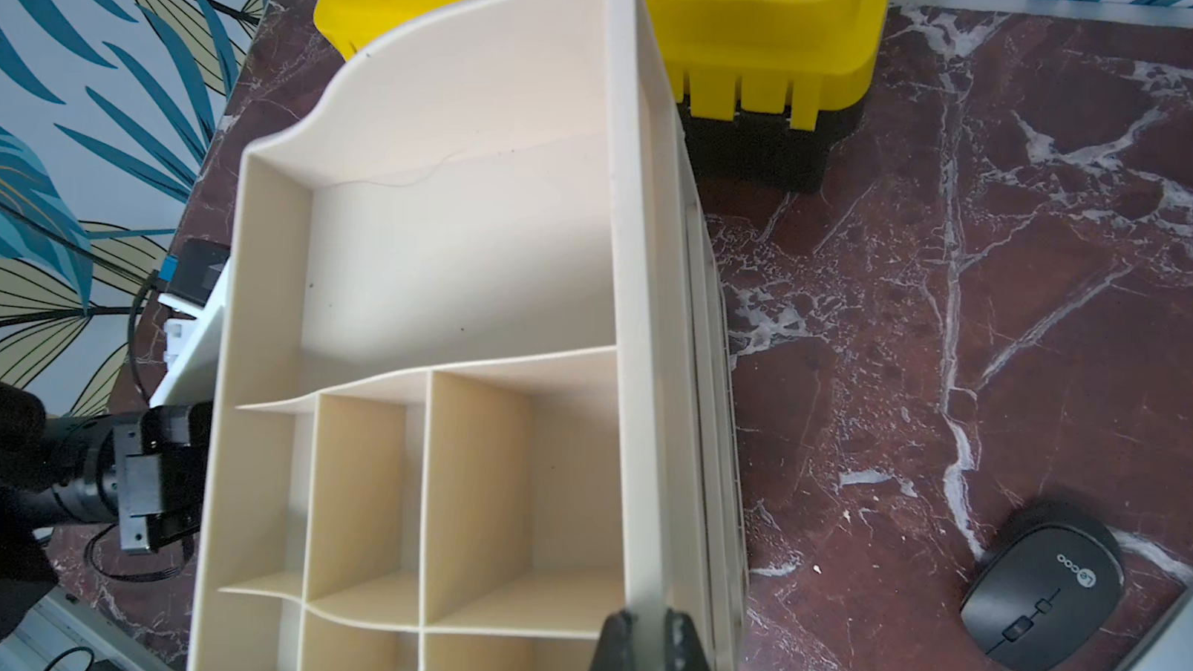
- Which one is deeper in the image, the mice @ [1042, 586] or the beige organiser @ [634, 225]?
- the mice
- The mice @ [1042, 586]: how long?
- 101 millimeters
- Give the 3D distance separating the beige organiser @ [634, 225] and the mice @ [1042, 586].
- 338 millimeters
